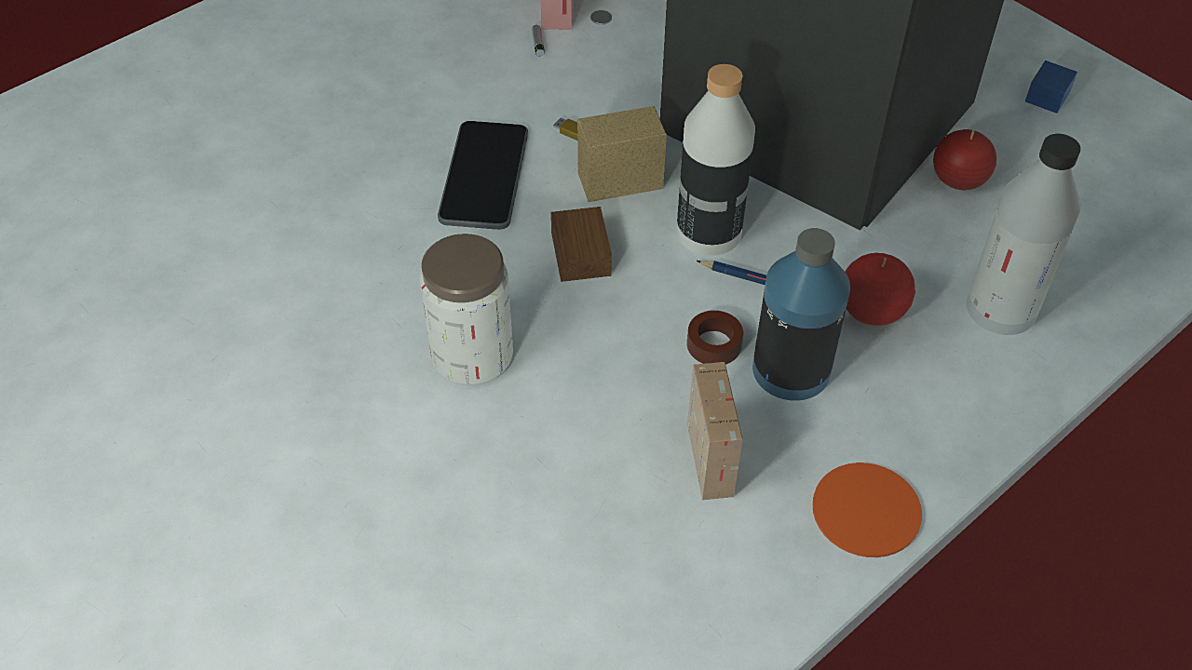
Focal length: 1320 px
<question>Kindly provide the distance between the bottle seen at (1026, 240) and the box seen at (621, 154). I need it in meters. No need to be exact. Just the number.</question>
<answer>0.4</answer>
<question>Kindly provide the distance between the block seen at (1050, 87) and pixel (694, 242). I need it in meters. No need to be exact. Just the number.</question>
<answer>0.4</answer>
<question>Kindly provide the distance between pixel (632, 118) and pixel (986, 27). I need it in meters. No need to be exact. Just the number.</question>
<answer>0.4</answer>
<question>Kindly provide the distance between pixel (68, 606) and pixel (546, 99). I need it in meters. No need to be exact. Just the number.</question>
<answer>0.7</answer>
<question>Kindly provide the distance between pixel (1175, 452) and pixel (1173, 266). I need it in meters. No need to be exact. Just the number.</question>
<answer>1.0</answer>
